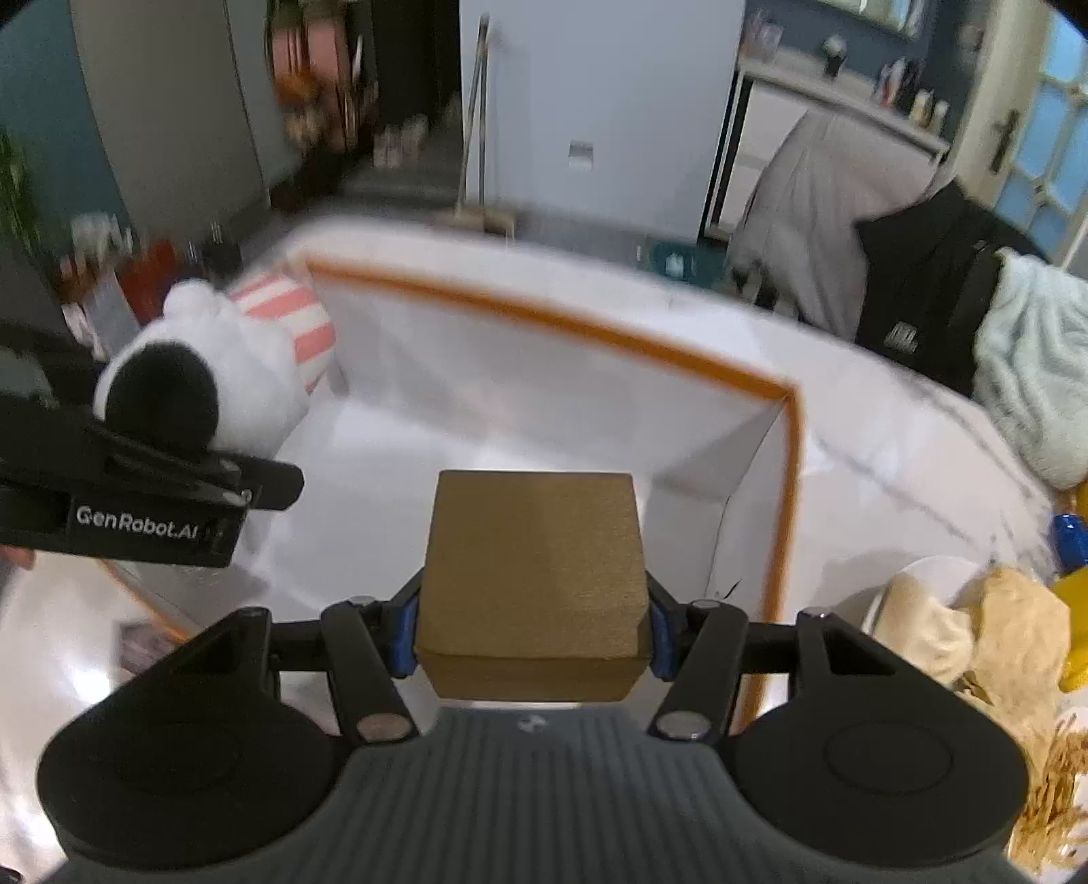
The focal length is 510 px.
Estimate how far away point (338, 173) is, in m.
1.35
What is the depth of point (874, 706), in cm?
5.7
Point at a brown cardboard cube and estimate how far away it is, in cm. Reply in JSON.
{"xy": [534, 606], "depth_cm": 11.2}
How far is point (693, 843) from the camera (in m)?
0.04
